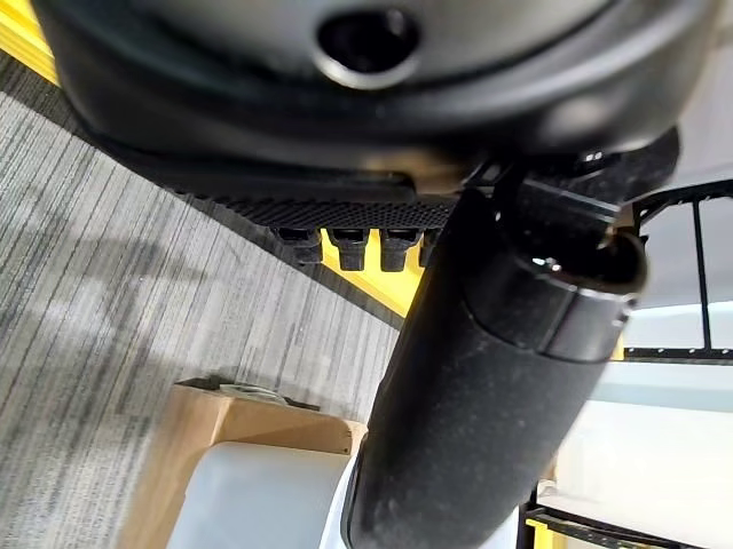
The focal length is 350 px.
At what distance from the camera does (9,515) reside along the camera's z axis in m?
0.411

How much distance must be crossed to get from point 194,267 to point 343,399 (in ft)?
1.516

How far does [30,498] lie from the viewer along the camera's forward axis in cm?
42.9

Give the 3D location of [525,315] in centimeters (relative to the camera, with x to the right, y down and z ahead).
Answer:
(2.8, 0.5, 6.7)

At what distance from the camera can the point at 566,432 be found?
0.082 m

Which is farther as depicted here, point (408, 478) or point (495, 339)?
point (408, 478)

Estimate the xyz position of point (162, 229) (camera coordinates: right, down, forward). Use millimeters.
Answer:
(-354, -97, 558)

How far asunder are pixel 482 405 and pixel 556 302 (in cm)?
3.0

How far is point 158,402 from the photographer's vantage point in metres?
0.547

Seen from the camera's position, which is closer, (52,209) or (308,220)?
(308,220)

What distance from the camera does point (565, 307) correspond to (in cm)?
6.4

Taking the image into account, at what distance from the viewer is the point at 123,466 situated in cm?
51.0

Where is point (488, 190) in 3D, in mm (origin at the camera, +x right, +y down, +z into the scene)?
(21, -19, 67)

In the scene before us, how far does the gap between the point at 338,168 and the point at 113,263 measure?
23.22 inches

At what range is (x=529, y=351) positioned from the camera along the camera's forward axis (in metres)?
0.070

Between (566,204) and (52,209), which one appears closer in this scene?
(566,204)

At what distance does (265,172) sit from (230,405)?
52.9 centimetres

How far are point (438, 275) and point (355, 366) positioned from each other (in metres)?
0.839

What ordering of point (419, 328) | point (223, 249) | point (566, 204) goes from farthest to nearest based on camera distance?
point (223, 249) > point (419, 328) > point (566, 204)

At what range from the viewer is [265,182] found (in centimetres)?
6.7

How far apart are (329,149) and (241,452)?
503mm

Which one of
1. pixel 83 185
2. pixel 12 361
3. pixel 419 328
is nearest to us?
pixel 419 328

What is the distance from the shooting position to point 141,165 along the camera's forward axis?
6.4 cm
